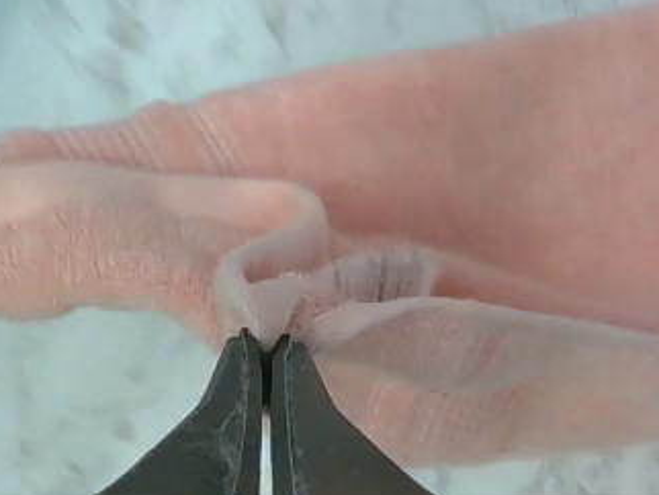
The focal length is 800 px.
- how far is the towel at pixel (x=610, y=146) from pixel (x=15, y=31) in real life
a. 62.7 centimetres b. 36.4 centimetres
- b
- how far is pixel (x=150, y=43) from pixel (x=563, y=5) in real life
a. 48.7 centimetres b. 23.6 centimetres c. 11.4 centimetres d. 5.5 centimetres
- b
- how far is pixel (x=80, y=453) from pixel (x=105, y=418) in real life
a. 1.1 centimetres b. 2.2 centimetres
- b
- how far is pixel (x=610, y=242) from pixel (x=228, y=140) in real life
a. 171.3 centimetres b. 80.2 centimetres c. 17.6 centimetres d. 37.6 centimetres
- c
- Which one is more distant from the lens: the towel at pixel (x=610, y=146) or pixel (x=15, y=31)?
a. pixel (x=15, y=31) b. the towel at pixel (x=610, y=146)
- a
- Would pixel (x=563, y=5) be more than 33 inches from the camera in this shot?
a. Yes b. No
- b
